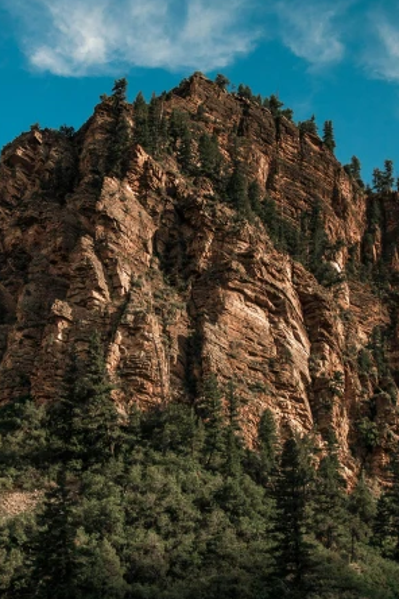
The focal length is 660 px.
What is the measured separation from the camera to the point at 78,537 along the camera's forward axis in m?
43.1

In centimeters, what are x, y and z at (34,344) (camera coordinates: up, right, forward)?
(-450, -1645, 6425)

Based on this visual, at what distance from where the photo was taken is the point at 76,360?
59.6m

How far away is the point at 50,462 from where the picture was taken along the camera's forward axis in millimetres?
53079

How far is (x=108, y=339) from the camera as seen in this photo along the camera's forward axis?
6269cm

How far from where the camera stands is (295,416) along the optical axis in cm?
7162

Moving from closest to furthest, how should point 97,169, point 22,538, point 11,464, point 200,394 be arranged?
point 22,538
point 11,464
point 200,394
point 97,169

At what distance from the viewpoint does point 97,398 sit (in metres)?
55.4

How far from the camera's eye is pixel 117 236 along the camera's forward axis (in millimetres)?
69978

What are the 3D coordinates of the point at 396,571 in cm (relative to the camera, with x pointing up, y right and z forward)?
(-2132, 1540, 5306)

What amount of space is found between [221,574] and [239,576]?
3.68ft

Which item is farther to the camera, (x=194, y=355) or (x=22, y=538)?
(x=194, y=355)

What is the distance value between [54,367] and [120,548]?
21667mm

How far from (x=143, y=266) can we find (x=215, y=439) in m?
21.6

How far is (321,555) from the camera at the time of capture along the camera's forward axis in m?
48.3

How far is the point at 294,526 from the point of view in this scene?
3963 centimetres

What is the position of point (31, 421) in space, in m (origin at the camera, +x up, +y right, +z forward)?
(-10.72, -14.75, 56.72)

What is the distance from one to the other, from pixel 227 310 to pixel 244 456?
16915mm

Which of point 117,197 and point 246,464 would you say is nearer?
point 246,464

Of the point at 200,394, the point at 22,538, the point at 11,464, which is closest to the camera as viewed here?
the point at 22,538

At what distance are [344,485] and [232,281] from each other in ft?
80.0

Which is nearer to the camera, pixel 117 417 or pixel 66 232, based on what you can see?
pixel 117 417

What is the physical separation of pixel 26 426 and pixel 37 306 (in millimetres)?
15013
